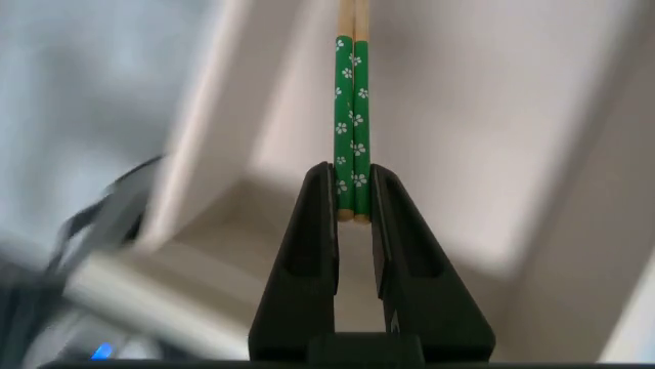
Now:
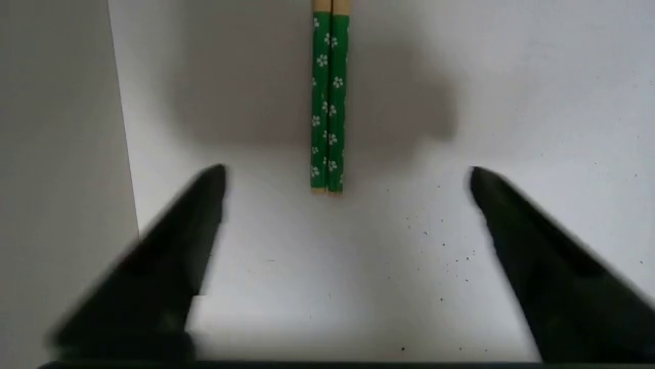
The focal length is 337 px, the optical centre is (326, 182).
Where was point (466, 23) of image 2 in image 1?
[415, 73]
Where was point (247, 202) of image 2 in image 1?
[306, 121]
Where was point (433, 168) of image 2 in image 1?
[390, 131]
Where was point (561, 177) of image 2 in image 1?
[446, 152]
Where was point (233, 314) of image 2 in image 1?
[280, 171]
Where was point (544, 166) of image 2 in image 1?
[440, 144]
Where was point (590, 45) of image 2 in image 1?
[463, 96]
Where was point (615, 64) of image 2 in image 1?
[473, 106]
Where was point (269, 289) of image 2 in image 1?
[300, 165]
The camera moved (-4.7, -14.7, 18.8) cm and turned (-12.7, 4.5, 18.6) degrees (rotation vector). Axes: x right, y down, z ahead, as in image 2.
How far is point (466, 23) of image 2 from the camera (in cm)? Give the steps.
Same point in image 1: (415, 73)
Lens distortion: small
Without the rotation = (415, 73) rotated by (12.7, -4.5, -18.6) degrees = (340, -36)
Disparity in x = 340 - 466 = -126 px
Pixels from centre = 340 - 326 = 14 px
Depth = (focal length · move right - pixels from centre · move ahead) / disparity = (337 · (-4.7) - 14 · 18.8) / (-126) = (-1583.9 - 263.2) / (-126) = -1847.1 / (-126) = 14.7 cm
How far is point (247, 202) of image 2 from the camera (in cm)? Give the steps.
Same point in image 1: (306, 121)
Lens distortion: small
Without the rotation = (306, 121) rotated by (12.7, -4.5, -18.6) degrees = (245, 55)
Disparity in y = 55 - 202 = -147 px
Pixels from centre = 55 - 182 = -127 px
Depth = (focal length · move down - pixels from centre · move ahead) / disparity = (337 · (-14.7) - (-127) · 18.8) / (-147) = (-4953.9 - (-2387.6)) / (-147) = -2566.3 / (-147) = 17.5 cm
